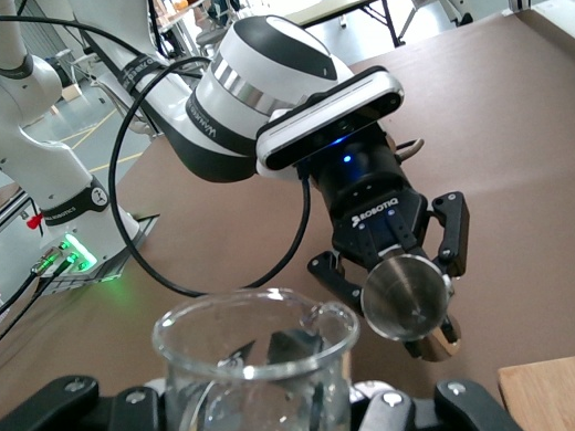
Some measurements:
> How much more distant than point (436, 403) is point (0, 86), in millimeters? Leave out the unit.
565
> Point (279, 212) to point (0, 86), how far, in millimeters? Leave out the unit.
484
> Looking at this photo, would you say point (502, 175) is nearer to the camera than point (279, 212)?
Yep.
> Guess how far point (398, 411) is from the lens. (Unit: millimeters) Leave out the unit.
107
> What's the spatial distance between point (436, 403) and point (398, 411), in millimeters? Leave out the unit.
10
> From this vantage point, how far off is point (184, 207), in millimeters? Leave out the unit.
944
> distance camera point (289, 29)
(Unit: millimeters) Leave out the unit.
356
> Based on this photo, what's the distance between point (184, 207) and point (502, 175), in millimeters? Leave out the unit.
636
